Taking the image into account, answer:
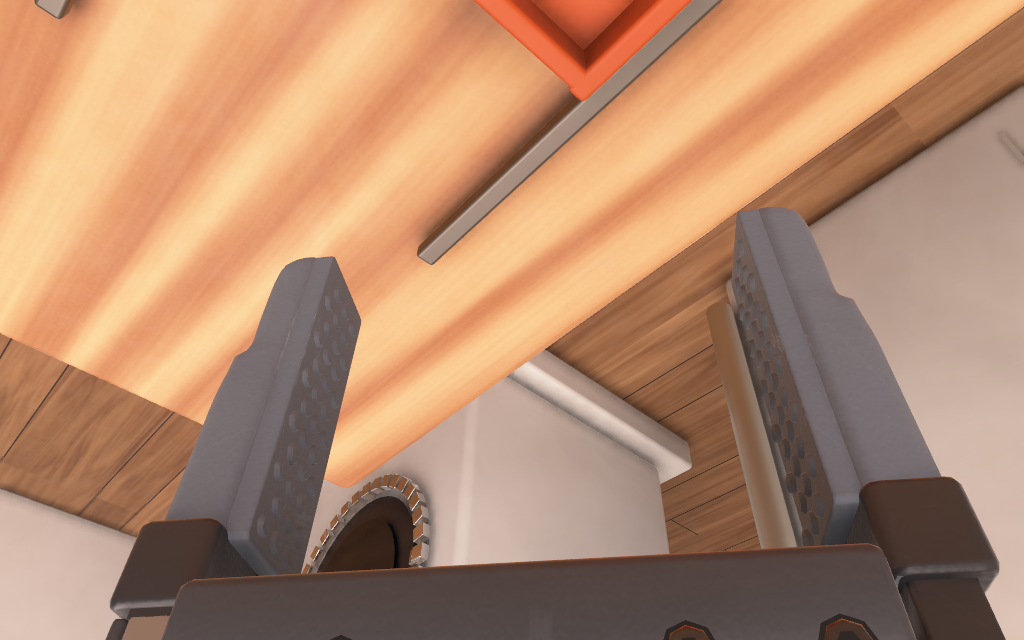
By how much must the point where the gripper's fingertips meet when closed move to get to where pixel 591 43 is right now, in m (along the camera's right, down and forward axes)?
(0.023, -0.085, 0.115)

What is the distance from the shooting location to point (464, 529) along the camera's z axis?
1.247 metres

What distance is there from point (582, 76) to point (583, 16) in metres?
0.021

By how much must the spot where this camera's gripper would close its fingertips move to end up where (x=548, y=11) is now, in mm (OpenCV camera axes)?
(8, -93, 109)

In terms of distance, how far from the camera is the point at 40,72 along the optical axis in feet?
0.948

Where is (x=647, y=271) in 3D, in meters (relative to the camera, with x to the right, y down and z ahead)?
(0.066, -0.024, 0.355)

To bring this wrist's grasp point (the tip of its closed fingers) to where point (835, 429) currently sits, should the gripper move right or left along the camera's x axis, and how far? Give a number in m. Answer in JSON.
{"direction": "right", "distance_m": 0.035}

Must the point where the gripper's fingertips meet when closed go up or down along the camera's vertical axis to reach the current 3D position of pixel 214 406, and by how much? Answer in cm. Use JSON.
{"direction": "down", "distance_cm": 2.2}

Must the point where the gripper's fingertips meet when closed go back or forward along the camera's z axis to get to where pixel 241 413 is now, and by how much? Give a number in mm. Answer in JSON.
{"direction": "back", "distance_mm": 27}

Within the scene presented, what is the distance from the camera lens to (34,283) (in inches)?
14.57

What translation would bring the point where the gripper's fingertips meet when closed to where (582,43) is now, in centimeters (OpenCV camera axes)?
(2.0, -8.5, 11.6)

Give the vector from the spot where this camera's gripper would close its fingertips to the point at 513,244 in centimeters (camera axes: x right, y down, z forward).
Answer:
(-0.3, -2.7, 21.4)

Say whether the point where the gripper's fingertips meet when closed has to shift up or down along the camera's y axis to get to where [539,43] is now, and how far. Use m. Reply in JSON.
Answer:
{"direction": "up", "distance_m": 0.079}

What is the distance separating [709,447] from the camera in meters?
1.885

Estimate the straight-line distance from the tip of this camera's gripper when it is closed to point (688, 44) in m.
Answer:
0.184

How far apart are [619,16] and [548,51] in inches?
1.11

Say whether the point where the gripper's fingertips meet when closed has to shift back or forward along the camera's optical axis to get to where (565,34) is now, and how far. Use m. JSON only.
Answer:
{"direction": "forward", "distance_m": 0.113}

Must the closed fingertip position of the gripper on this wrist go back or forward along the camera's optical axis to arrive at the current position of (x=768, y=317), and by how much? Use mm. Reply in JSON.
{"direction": "back", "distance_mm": 26}

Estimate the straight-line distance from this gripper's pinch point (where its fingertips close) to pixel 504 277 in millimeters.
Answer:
229

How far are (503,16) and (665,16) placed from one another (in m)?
0.050
